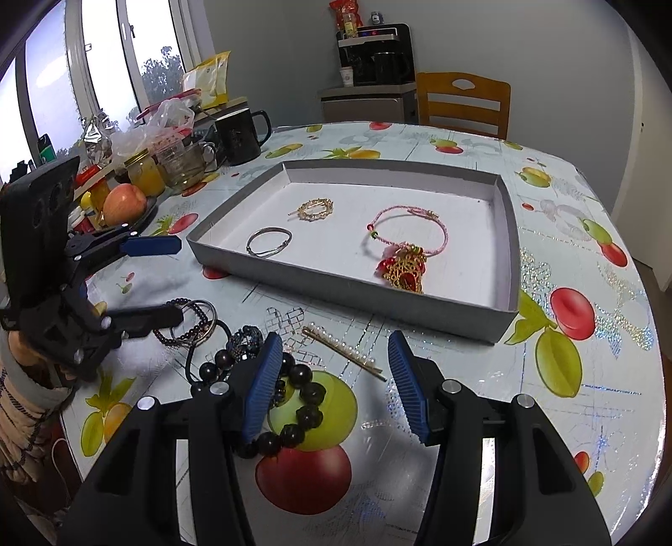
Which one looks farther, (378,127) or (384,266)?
(378,127)

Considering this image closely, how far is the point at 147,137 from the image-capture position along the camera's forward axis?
0.429 meters

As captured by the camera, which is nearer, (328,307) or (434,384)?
(434,384)

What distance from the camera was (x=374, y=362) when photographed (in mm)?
152

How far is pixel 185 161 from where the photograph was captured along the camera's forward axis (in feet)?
1.467

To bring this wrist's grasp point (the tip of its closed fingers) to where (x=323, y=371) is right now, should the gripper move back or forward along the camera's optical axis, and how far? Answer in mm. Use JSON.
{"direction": "forward", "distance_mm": 26}

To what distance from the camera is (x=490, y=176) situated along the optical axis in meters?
0.230

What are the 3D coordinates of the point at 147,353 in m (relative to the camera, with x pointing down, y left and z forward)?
(0.070, 0.167, 0.183)

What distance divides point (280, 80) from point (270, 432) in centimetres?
156.5

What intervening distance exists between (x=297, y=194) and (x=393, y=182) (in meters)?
0.126

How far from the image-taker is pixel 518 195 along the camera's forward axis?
262 mm

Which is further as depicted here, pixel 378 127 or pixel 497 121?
pixel 497 121

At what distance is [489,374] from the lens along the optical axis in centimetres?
13.0

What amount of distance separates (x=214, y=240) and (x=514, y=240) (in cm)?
29.4

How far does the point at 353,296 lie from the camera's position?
0.170 m

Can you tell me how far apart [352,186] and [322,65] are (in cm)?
140.4

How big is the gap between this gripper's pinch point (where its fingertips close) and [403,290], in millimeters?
50

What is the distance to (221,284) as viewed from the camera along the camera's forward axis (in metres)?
0.231

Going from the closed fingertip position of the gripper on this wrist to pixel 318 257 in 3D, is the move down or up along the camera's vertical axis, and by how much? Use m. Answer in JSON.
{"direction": "up", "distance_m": 0.053}

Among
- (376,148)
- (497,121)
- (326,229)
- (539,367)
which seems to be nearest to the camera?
(539,367)

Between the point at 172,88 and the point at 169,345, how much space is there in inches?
50.43

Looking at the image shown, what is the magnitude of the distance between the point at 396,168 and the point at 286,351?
236 mm

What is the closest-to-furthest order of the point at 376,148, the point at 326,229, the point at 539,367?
the point at 539,367 < the point at 326,229 < the point at 376,148

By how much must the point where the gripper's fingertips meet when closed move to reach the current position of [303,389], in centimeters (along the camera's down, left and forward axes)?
(2.8, 1.7, 0.8)

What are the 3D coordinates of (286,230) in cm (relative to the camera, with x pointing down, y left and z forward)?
(-4.7, 4.9, 26.6)

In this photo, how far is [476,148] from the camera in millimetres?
390

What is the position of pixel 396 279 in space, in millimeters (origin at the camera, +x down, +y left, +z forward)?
(3, -45, 180)
